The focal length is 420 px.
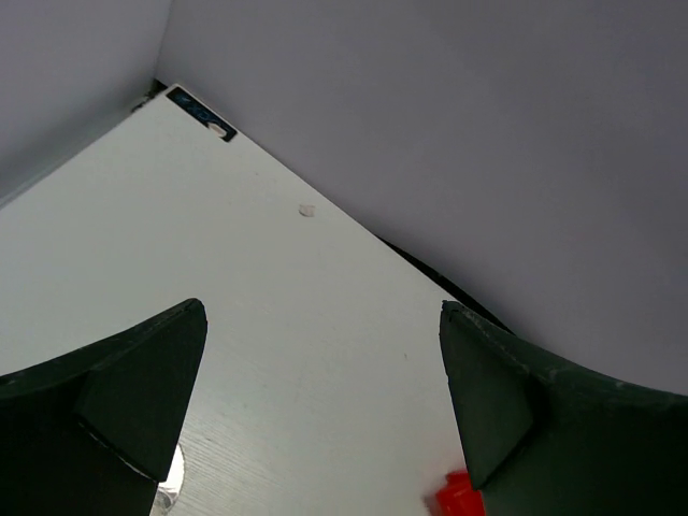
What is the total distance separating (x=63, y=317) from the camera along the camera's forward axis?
40.9cm

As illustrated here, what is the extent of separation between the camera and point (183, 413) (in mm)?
130

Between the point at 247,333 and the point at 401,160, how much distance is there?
337 mm

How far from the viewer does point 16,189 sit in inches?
17.90

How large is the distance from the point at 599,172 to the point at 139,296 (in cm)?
59.1

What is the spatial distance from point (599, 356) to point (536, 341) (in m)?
0.11

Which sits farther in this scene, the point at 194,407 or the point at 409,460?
the point at 409,460

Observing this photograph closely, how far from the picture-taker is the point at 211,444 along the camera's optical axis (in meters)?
0.43

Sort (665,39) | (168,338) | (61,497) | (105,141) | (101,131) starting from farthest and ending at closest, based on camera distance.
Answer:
(101,131)
(105,141)
(665,39)
(168,338)
(61,497)

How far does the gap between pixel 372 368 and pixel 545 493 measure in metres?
0.52

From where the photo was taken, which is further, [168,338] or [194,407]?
[194,407]

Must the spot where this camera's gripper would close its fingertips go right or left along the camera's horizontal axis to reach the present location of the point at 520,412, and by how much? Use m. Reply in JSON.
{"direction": "right", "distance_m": 0.042}

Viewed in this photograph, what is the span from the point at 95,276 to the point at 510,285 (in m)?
0.64

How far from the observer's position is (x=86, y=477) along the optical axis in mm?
80

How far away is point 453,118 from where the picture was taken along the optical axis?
562 mm

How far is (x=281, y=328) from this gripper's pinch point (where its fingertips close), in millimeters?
396

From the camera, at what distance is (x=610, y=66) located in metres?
0.47

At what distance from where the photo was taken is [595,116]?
50.8 centimetres

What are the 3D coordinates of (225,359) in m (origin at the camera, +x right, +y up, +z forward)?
(-0.126, -0.111, 0.478)

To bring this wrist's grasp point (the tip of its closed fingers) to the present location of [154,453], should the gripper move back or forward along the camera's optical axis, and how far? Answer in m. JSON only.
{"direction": "back", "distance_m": 0.042}

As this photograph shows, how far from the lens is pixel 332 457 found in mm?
493

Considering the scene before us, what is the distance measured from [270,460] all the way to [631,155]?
1.864 ft

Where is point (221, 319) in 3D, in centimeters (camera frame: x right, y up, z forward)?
(-13.4, -6.8, 49.8)

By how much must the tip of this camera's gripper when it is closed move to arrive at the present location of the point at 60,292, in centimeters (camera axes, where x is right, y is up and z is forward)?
(-27.0, -1.4, 26.9)

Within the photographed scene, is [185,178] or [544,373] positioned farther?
[185,178]

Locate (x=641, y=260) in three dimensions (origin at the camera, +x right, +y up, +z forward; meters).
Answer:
(0.452, 0.002, 0.618)

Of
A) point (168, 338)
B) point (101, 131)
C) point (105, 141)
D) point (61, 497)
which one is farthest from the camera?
point (101, 131)
